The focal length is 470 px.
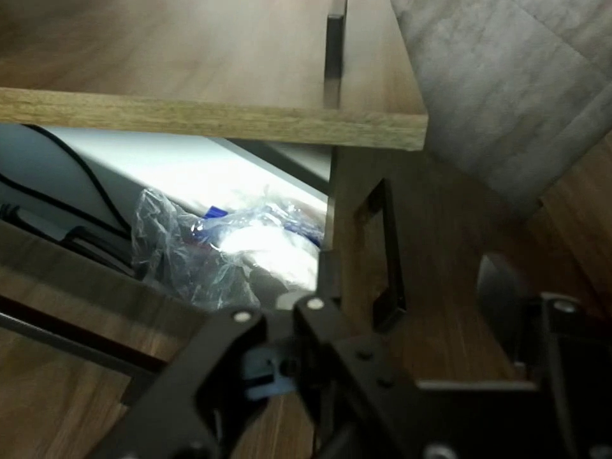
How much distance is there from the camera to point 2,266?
0.266 metres

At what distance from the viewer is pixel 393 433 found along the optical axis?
0.235 feet

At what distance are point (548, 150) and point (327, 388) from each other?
0.974 m

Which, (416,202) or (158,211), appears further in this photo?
(416,202)

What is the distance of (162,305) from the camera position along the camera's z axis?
0.302 meters

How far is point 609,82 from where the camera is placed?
0.842 metres

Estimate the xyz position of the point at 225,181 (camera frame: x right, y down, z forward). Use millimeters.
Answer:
(-90, -54, 533)

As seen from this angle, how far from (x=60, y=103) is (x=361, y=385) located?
214mm

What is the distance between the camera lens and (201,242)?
0.475m

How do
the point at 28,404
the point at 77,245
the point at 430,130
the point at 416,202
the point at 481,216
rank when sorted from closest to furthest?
the point at 28,404 → the point at 77,245 → the point at 416,202 → the point at 481,216 → the point at 430,130

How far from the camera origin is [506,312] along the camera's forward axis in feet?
0.457

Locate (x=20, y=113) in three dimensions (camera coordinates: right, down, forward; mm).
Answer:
(-139, -57, 234)

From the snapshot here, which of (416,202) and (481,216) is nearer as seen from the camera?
(416,202)

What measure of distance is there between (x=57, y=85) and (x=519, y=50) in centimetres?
81.5

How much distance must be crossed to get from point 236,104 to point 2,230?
0.542ft

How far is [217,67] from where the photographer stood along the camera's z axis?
0.268m

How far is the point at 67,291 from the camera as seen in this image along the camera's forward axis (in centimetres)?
27.5

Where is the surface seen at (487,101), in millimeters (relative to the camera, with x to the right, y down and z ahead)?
(346, -244, 880)

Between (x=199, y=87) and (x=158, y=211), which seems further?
(x=158, y=211)

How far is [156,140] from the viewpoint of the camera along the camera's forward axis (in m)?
0.554

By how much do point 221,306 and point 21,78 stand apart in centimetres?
26.2

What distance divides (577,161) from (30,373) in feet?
2.893

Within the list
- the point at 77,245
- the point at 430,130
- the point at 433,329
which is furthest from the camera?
the point at 430,130
